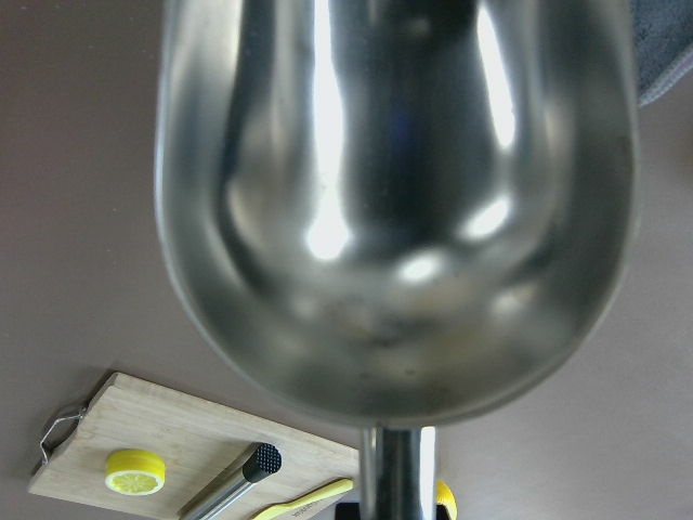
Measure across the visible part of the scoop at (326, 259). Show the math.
True span ≈ 16.7 cm
Endpoints: (166, 259), (622, 259)
Span in the image = 622 - 166 = 456 px
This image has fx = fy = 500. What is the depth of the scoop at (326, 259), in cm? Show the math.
Depth = focal length * true span / span in the image = 500 * 16.7 / 456 = 18.3 cm
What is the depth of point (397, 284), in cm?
16.5
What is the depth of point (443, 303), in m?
0.164
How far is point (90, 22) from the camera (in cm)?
27.0
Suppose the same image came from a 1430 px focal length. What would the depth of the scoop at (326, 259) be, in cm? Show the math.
Depth = focal length * true span / span in the image = 1430 * 16.7 / 456 = 52.4 cm
